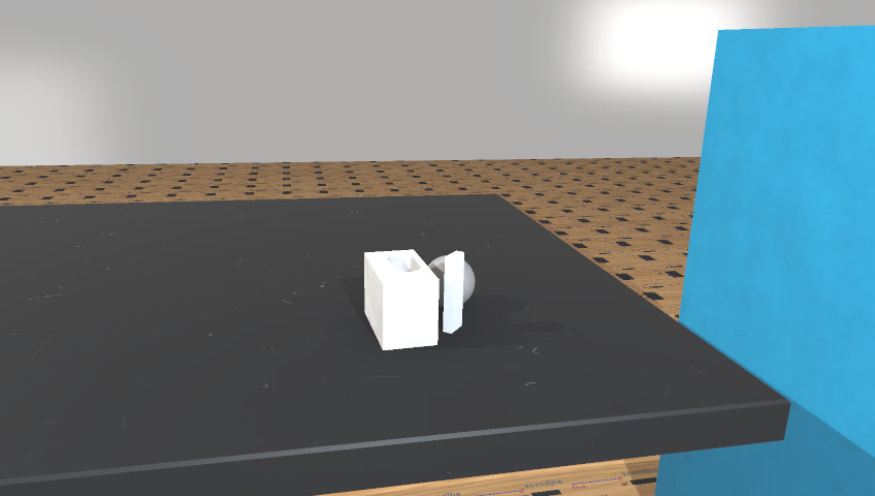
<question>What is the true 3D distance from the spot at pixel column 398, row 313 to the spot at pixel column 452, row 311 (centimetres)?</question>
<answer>5</answer>
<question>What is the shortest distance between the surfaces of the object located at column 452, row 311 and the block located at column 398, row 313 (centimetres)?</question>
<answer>1</answer>
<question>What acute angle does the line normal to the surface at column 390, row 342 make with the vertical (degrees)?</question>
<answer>90</answer>
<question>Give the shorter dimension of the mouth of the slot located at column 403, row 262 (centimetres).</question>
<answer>2</answer>
